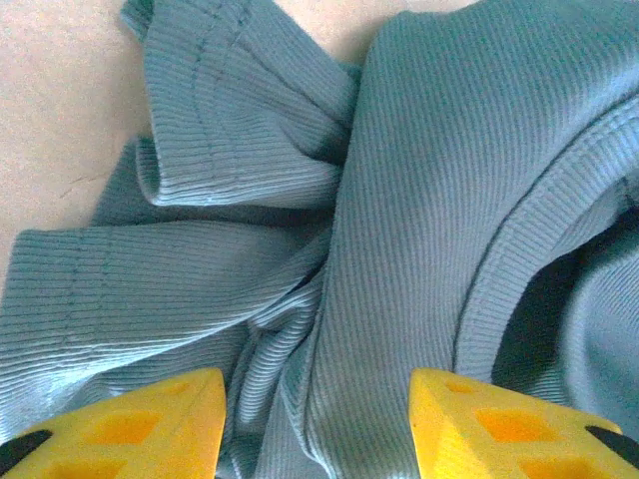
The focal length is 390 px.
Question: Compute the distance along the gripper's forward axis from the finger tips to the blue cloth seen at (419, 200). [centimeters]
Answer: 2.6 cm

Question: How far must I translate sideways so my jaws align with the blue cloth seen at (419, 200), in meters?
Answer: 0.026 m right

